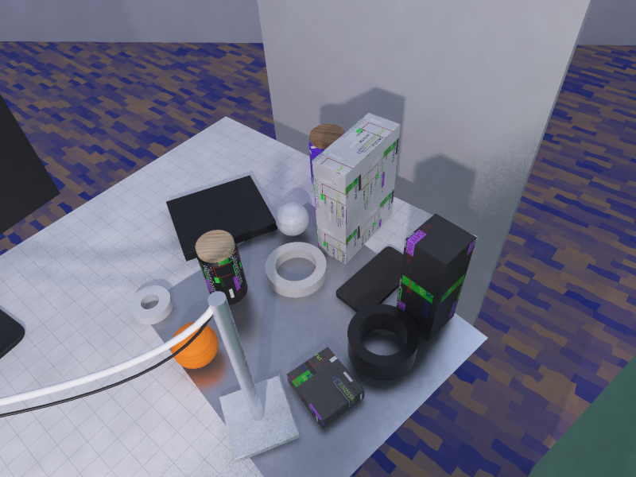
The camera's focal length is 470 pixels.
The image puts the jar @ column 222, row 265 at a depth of 75 cm.
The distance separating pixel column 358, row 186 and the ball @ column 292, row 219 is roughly 17 cm.
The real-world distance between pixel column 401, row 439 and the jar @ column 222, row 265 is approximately 96 cm.
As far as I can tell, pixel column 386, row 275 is 85 cm from the camera.
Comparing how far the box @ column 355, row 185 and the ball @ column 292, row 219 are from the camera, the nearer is the box.
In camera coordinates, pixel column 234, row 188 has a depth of 102 cm.
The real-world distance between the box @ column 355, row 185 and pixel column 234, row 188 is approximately 35 cm.
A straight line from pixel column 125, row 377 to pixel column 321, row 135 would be 58 cm long.
